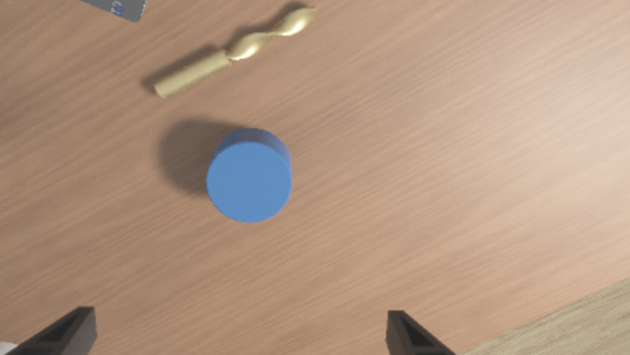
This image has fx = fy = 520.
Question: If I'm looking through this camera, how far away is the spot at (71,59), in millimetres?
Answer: 271 mm

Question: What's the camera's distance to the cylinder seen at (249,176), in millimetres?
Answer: 265 mm

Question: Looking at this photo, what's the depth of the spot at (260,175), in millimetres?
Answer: 265 mm

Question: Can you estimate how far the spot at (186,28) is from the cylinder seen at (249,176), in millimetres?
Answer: 85 mm

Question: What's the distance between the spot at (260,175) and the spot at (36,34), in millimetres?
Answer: 140 mm

